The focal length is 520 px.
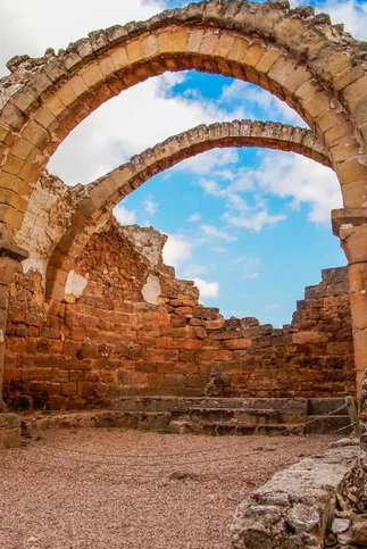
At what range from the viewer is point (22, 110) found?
6.44 metres

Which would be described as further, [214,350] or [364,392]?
[214,350]

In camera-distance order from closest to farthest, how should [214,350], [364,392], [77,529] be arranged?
[364,392]
[77,529]
[214,350]

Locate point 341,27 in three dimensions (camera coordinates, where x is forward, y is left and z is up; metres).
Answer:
(5.59, -1.66, 2.59)

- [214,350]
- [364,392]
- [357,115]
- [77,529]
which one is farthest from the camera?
[214,350]

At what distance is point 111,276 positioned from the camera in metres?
10.1

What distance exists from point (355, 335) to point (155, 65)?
415 cm

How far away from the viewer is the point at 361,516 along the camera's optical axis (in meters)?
1.89

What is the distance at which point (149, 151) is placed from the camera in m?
9.42

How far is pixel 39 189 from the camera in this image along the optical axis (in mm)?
8422

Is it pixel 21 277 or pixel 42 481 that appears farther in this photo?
pixel 21 277

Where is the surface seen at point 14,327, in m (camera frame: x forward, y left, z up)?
(7.74, 2.55, -0.81)

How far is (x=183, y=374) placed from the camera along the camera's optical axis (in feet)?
33.3

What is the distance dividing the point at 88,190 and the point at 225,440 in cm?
516

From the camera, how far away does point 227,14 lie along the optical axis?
603 cm

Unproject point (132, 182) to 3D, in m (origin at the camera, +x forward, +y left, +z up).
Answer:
(9.37, 0.92, 1.65)

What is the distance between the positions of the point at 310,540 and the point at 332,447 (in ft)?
7.00

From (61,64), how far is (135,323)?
16.9 feet

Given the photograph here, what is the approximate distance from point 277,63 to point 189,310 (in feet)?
18.8

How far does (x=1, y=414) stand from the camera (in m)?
5.69

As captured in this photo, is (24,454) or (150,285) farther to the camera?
(150,285)

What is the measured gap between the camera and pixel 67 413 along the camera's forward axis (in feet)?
26.1

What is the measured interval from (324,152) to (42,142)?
4.65 m
